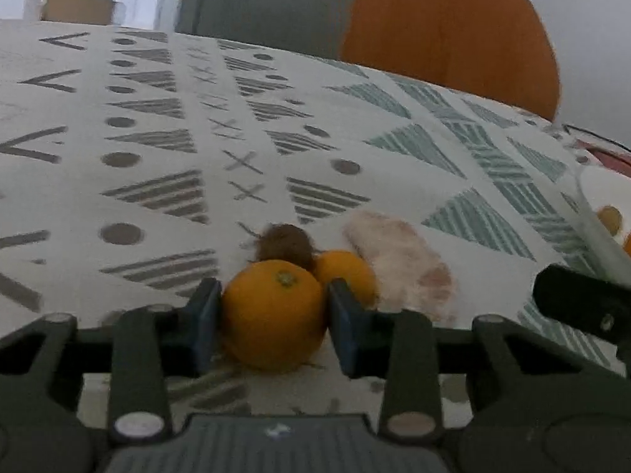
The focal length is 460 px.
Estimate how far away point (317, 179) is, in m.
0.26
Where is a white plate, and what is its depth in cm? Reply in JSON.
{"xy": [613, 192], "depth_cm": 32.6}
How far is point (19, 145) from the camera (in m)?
0.22
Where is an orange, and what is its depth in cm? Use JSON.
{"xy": [272, 312], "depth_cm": 13.2}
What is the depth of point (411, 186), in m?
0.28
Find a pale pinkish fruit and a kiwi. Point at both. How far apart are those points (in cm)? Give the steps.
Pale pinkish fruit: at (405, 262), depth ≈ 20.3 cm
Kiwi: at (285, 242), depth ≈ 18.7 cm
Gap in the image plane ≈ 5.6 cm
Depth gap = 20.3 - 18.7 = 1.6 cm
Distance = sqrt(gap in the image plane^2 + depth gap^2) = sqrt(5.6^2 + 1.6^2) = 5.8 cm
